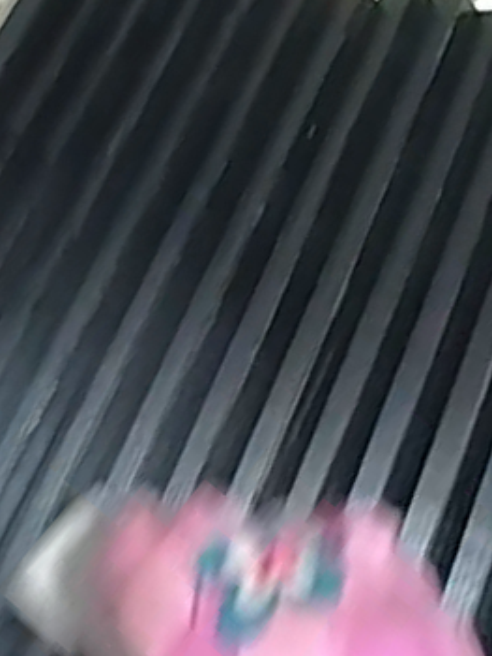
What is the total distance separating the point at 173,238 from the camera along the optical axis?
400mm

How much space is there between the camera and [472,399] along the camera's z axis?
381mm

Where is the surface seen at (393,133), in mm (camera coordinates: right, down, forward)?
(55, -73, 415)

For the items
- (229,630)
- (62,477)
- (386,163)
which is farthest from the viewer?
(386,163)

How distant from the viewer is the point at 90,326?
1.267 ft

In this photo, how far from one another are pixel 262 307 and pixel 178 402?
1.75 inches

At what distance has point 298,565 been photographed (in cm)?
29.1

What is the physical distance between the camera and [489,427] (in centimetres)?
37.7

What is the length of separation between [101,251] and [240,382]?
7.0 centimetres

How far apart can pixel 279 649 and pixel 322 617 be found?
1.4 cm

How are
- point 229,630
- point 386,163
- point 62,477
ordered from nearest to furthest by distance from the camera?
1. point 229,630
2. point 62,477
3. point 386,163

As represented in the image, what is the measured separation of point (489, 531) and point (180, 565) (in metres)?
0.12

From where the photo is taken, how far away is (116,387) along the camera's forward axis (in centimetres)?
37.8

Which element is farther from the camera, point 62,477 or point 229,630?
point 62,477

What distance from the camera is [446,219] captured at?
404 mm

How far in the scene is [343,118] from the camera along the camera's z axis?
41.7cm

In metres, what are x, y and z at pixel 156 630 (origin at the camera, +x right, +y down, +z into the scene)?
(-0.022, 0.073, 0.278)

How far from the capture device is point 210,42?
425 mm

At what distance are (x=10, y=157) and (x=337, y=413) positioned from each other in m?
0.15

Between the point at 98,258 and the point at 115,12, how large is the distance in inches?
4.06

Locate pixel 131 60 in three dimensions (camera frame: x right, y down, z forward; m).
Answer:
(-0.044, -0.102, 0.422)

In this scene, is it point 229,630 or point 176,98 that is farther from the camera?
point 176,98
